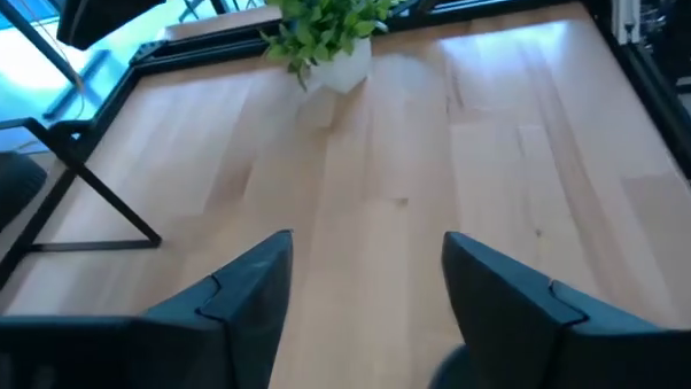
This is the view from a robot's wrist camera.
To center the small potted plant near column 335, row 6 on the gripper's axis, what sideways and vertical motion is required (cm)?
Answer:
Move the gripper 1.1 centimetres to the left and 10.3 centimetres up.
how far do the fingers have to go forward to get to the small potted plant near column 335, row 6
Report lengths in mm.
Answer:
Looks like 347 millimetres.
